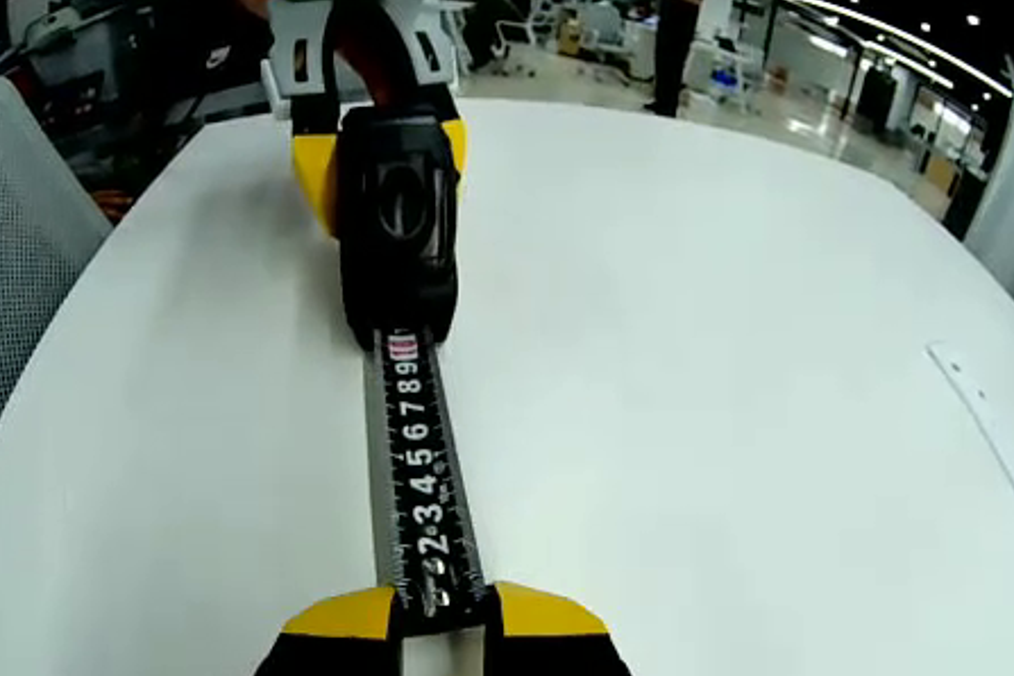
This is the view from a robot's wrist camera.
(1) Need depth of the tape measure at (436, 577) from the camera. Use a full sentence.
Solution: The tape measure at (436, 577) has a depth from the camera of 11.4 centimetres.
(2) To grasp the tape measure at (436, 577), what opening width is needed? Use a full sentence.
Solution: The width of the tape measure at (436, 577) is 2.6 centimetres.
